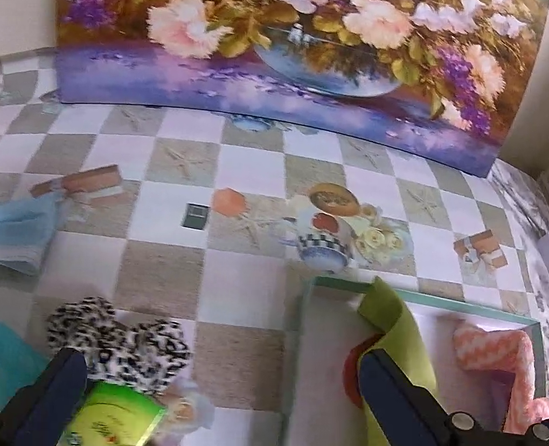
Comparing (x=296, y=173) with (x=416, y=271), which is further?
(x=296, y=173)

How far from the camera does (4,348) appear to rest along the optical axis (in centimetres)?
11.3

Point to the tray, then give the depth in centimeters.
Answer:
(290, 404), 20.0 centimeters

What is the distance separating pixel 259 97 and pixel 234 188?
123 millimetres

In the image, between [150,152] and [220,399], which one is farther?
[150,152]

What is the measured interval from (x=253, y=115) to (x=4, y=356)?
0.34 meters

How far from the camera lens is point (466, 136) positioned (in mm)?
388

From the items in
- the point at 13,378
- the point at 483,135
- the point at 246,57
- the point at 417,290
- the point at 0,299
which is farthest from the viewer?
the point at 483,135

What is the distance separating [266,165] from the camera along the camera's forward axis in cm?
33.1

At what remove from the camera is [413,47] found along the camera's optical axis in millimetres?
318

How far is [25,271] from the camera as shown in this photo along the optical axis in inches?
8.22

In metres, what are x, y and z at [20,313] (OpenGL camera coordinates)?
(-0.196, -0.067, -0.194)

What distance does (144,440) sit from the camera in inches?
6.18

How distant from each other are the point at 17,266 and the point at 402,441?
0.901 feet

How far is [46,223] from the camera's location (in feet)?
0.73

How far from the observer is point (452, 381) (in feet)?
0.80

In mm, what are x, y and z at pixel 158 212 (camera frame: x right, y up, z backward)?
(-100, 10, -273)

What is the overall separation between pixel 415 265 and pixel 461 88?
23.8 centimetres
